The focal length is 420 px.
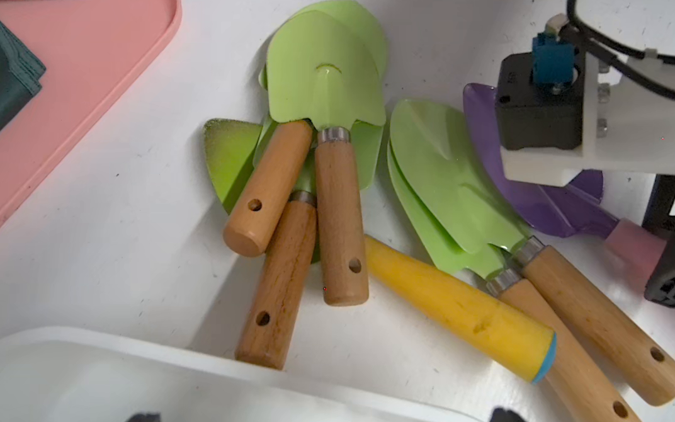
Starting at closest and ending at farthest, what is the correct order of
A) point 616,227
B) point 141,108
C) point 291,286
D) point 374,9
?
point 291,286 → point 616,227 → point 141,108 → point 374,9

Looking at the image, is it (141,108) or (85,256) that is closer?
(85,256)

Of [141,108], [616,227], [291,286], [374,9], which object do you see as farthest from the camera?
[374,9]

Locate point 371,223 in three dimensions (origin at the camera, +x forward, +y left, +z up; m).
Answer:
(0.250, -0.019, -0.006)

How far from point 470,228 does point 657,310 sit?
112mm

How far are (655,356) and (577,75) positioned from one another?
131mm

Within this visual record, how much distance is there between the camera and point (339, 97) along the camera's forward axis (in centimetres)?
24.6

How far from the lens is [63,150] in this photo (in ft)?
0.83

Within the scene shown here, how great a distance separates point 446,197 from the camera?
23.7cm

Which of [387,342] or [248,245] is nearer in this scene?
[248,245]

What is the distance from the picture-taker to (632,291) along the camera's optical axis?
243mm

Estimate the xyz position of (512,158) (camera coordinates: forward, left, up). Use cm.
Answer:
(17.9, -7.3, 2.1)

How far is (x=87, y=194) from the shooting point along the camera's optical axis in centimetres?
24.9

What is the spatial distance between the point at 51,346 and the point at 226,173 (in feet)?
0.41

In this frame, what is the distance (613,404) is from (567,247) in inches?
3.07

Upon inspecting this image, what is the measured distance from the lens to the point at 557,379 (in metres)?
0.21

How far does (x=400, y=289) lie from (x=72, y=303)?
0.581 ft

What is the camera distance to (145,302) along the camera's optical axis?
0.758 ft

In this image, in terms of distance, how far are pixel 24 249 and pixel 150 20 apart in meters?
0.16

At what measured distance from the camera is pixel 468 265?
0.23 meters

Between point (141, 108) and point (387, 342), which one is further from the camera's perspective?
point (141, 108)

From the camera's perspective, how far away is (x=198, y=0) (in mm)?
296

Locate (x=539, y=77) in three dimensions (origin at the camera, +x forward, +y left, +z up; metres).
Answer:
(0.163, -0.077, 0.048)
